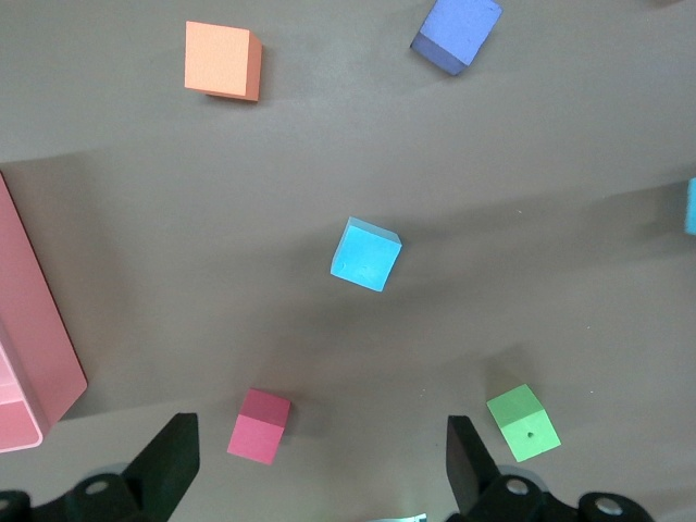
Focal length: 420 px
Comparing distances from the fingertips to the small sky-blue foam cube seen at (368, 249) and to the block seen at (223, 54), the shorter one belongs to the small sky-blue foam cube.
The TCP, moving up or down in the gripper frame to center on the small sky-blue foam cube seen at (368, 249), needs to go 5.4 cm up.
